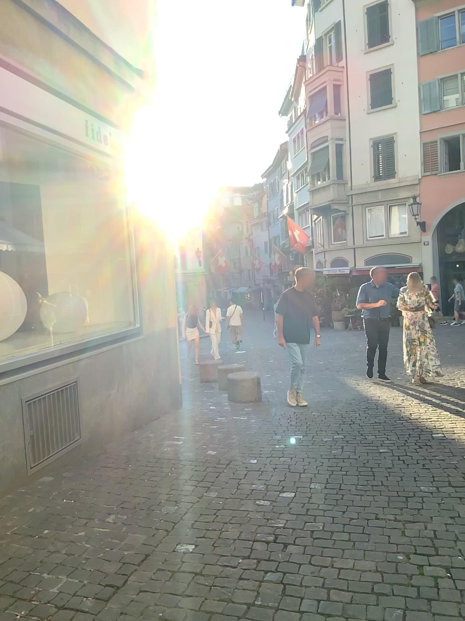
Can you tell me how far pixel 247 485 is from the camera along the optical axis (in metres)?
3.82

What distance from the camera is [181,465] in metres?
4.30

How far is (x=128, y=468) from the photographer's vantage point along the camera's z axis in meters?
4.21

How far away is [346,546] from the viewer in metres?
2.83

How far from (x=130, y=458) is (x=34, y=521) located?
1.30 metres

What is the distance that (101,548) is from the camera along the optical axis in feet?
9.44

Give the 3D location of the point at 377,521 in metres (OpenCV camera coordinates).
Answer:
(0.88, 1.31, 3.11)

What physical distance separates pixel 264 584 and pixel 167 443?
2.56 metres

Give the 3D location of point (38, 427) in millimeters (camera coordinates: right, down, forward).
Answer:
(-1524, 973, 4078)

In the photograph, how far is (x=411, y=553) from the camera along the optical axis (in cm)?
271

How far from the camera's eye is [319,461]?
434 centimetres

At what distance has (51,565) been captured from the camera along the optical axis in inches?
106

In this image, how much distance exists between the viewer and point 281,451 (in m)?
4.67

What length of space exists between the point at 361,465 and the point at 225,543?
1.65m

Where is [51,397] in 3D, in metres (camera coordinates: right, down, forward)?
(-1.49, 0.77, 4.25)
